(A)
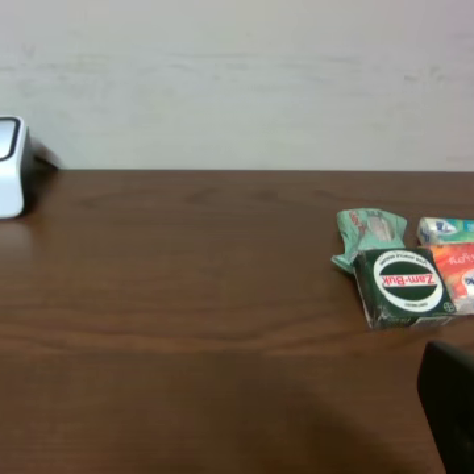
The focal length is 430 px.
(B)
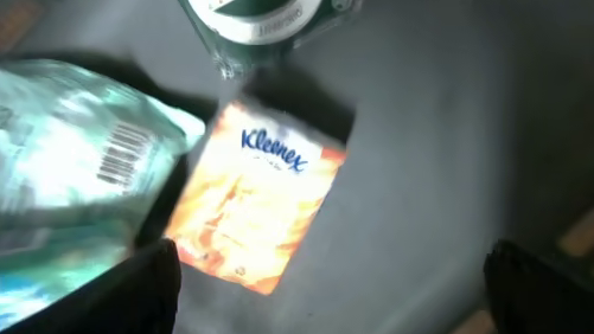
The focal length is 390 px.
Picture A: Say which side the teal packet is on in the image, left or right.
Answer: right
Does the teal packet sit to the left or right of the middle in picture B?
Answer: left
